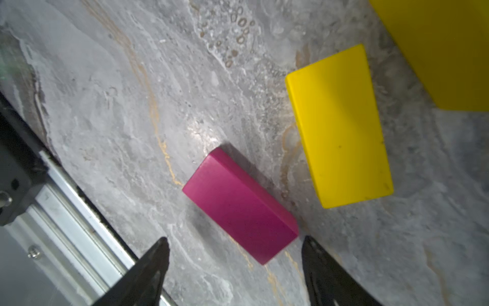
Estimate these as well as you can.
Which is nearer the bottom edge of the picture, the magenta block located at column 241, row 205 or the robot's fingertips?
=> The robot's fingertips are closer to the bottom edge than the magenta block located at column 241, row 205.
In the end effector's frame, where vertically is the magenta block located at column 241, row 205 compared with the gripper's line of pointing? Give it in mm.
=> Just 23 millimeters up.
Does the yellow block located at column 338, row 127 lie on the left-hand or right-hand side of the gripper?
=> Right, judging by the image.
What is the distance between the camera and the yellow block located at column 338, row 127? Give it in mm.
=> 74 millimeters, roughly.
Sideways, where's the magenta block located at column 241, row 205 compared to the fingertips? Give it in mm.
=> Estimate: 1 millimeter right.
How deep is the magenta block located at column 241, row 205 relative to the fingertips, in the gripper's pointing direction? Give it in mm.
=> 6 millimeters ahead.
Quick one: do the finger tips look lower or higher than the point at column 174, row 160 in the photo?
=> The finger tips are lower in the photo.
